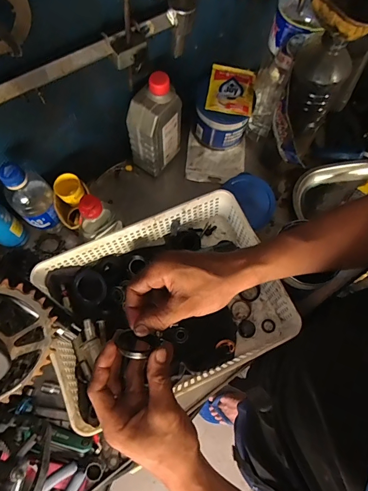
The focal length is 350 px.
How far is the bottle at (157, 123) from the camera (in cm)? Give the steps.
Edge pixels: (158, 70), (154, 177)
True span ≈ 17.5 cm
Span in the image = √((158 − 154)² + (177 − 70)²) = 107 px
Distance = focal length × true span / span in the image = 350 × 17.5 / 107 = 57.2 cm
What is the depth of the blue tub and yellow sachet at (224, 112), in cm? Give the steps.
Edge pixels: (223, 65), (223, 151)
True span ≈ 15.9 cm
Span in the image = 151 − 65 = 86 px
Distance = focal length × true span / span in the image = 350 × 15.9 / 86 = 64.7 cm
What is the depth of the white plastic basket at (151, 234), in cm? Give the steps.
Edge pixels: (57, 377), (282, 284)
True span ≈ 37.0 cm
Span in the image = √((282 − 57)² + (377 − 284)²) = 243 px
Distance = focal length × true span / span in the image = 350 × 37.0 / 243 = 53.3 cm
